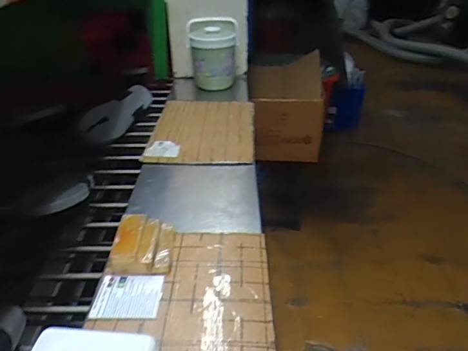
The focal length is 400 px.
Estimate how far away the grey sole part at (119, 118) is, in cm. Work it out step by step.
Edges: (81, 136), (152, 96)
Actual size ≈ 23.4 cm
Size in pixels = √((152 − 81)² + (136 − 96)²) = 81 px
Depth = focal length × actual size ÷ size in pixels = 400 × 23.4 ÷ 81 = 115.6 cm
